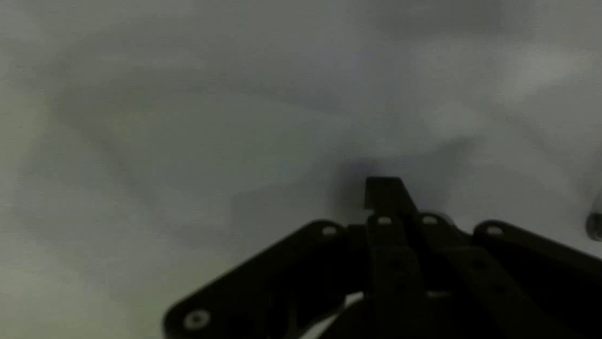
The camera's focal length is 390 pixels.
As far as I can tell, point column 454, row 251 is one hundred two millimetres from the camera.
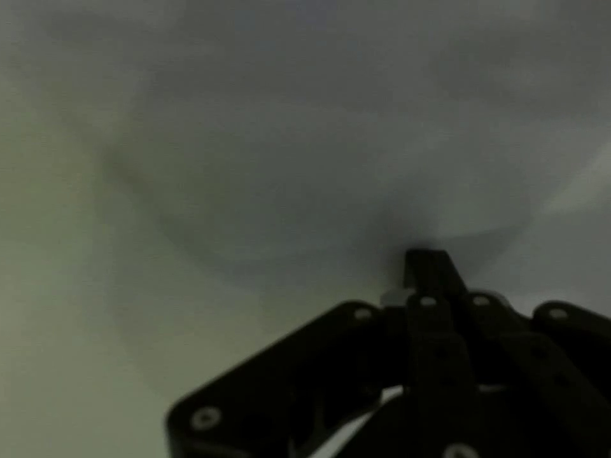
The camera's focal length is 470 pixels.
As far as I can tell, point column 328, row 215 is one hundred fifty-seven millimetres from the camera.
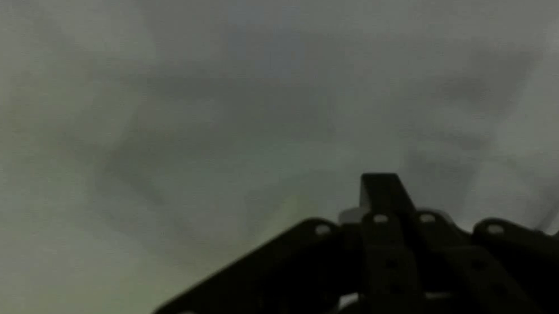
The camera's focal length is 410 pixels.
As far as I can tell, point column 437, row 113 is two hundred fifty-two millimetres from the camera.
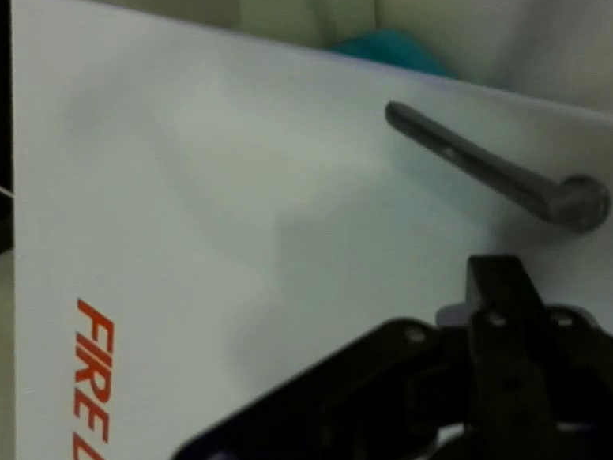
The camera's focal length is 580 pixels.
As far as I can tell, point column 542, row 27 is one thousand seven millimetres from the camera.
